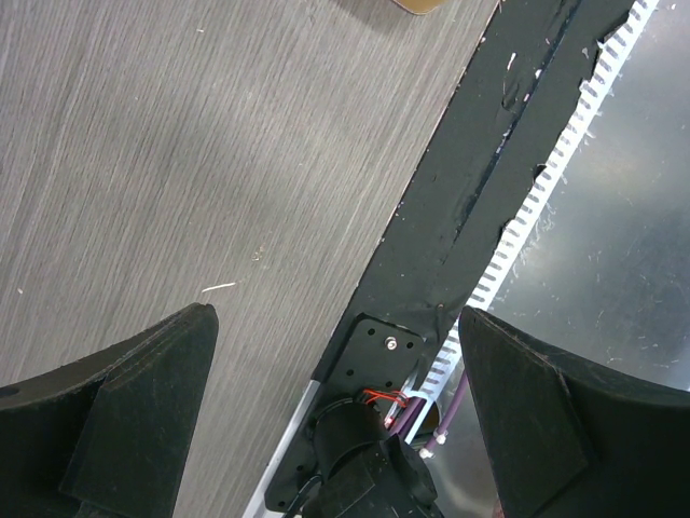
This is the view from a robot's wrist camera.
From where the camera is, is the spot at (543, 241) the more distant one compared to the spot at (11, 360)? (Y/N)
Y
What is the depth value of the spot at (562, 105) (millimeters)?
Around 345 millimeters
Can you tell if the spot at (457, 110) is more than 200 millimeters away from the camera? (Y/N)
Y
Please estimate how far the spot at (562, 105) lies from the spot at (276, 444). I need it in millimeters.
Around 374 millimeters
